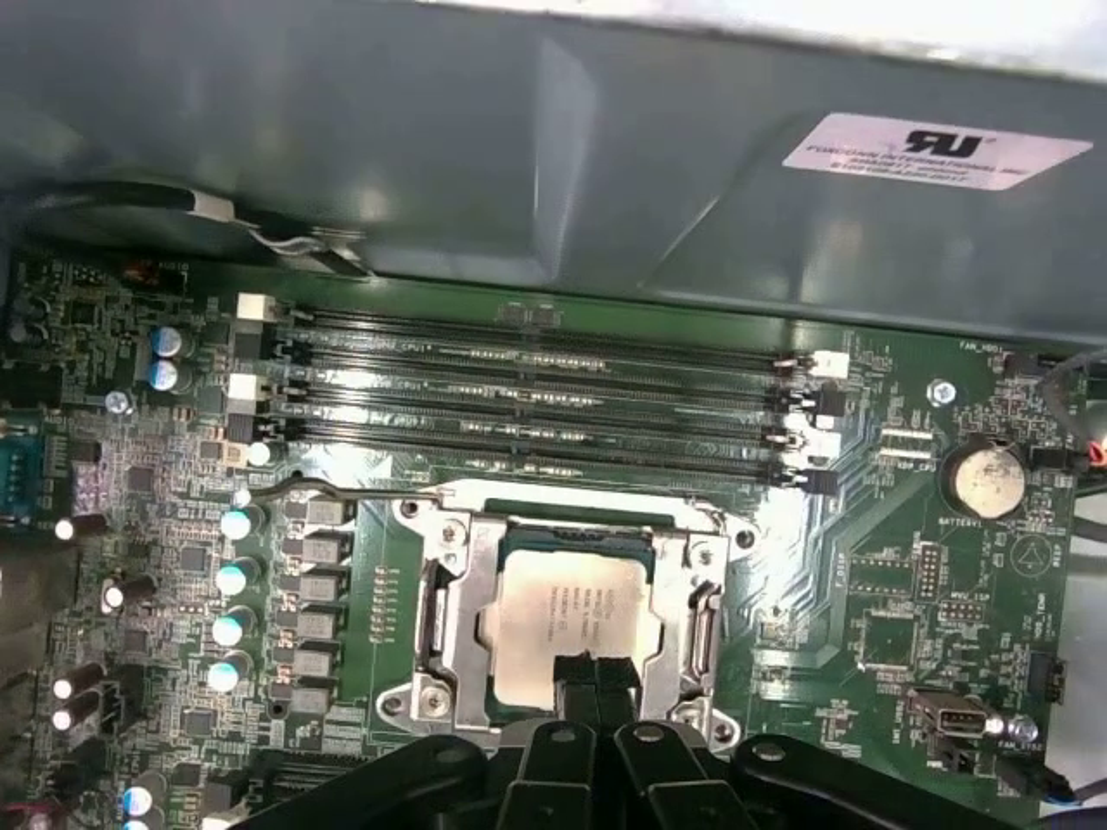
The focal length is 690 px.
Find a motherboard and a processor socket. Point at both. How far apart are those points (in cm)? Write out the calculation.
Motherboard: pixel (317, 510), depth ≈ 18.7 cm
Processor socket: pixel (620, 578), depth ≈ 18.7 cm
Offset in the image plane ≈ 8.5 cm
Depth offset = 18.7 - 18.7 = 0.0 cm
Total distance = sqrt(offset in the image plane^2 + depth offset^2) = sqrt(8.5^2 + 0.0^2) = 8.5 cm
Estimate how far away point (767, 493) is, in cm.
19.6
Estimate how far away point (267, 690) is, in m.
0.193
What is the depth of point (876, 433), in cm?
19.6
